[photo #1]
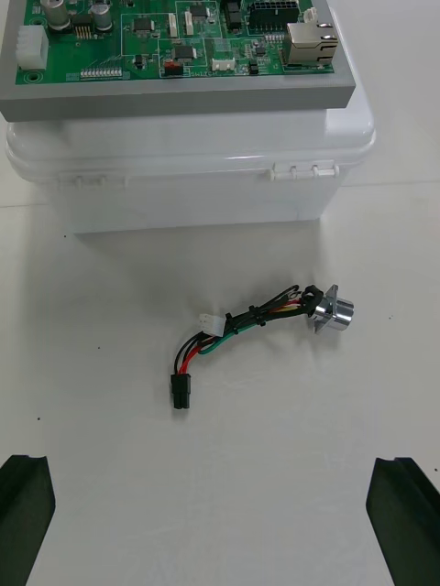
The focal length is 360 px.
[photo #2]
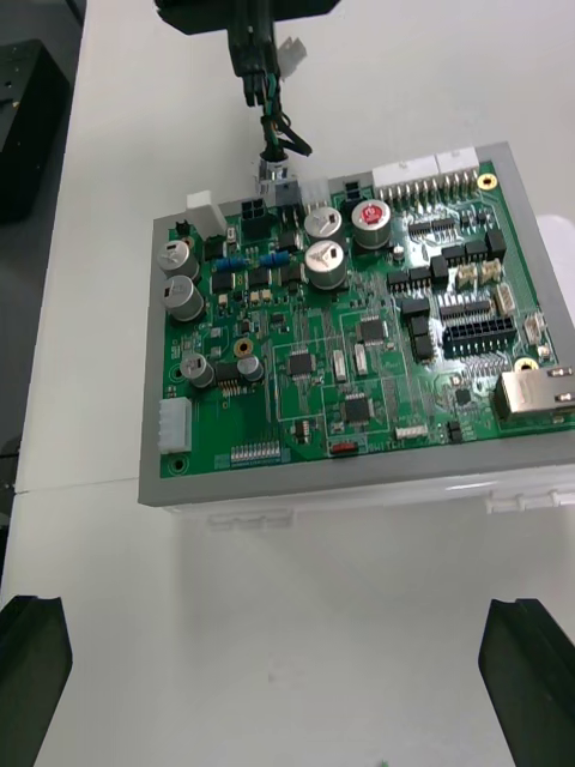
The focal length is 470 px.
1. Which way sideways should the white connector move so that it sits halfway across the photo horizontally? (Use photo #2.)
right
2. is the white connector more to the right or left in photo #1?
left
